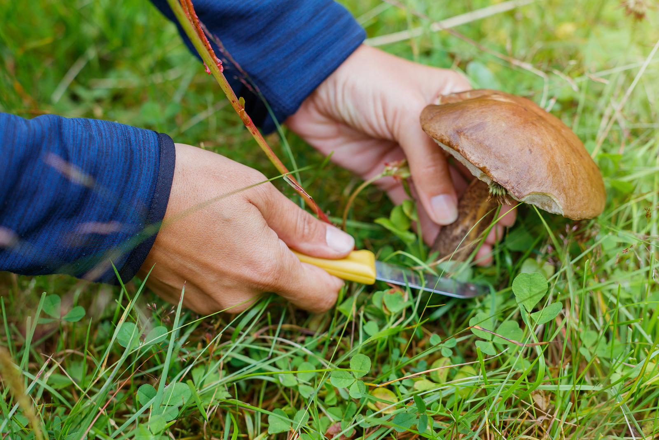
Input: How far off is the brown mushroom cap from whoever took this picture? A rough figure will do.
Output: In camera coordinates, the brown mushroom cap has a depth of 211 millimetres.
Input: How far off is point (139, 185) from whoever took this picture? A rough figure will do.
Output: In camera coordinates, point (139, 185) has a depth of 211 millimetres.
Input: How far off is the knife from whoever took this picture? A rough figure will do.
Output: In camera coordinates, the knife has a depth of 270 millimetres.
